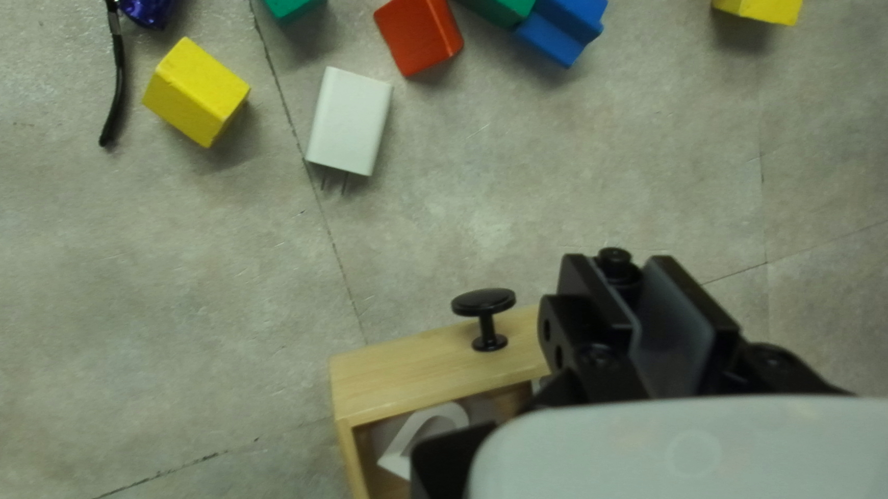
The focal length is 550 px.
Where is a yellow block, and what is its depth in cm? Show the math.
Position in the image: (197, 93)
Edge pixels: (171, 124), (218, 61)
Size in the image = sqrt((218 - 171)^2 + (124 - 61)^2) = 79 px
True size ≈ 4.1 cm
Depth = focal length * true size / size in the image = 550 * 4.1 / 79 = 28.5 cm
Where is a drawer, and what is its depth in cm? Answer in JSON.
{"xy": [428, 367], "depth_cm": 25.4}
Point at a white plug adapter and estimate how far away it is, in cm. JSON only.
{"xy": [350, 122], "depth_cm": 30.5}
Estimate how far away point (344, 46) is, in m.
0.316
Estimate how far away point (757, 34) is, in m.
0.358
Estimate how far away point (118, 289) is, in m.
0.335
